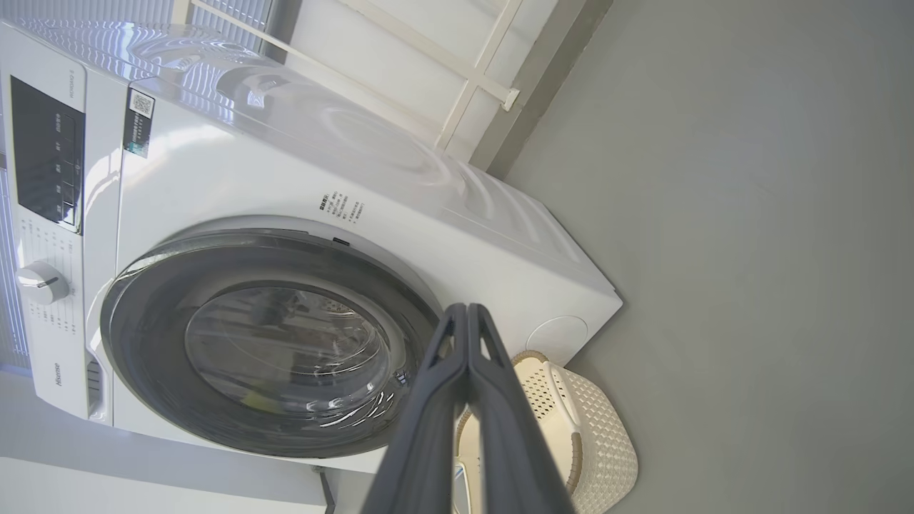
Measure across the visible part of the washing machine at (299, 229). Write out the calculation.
Physical size ≈ 58.2 cm
Opposite edges: (262, 454), (323, 88)
Apparent size = sqrt((323 - 262)^2 + (454 - 88)^2) = 371 px
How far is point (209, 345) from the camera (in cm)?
49.7
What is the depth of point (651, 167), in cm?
60.6
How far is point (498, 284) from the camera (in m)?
0.484
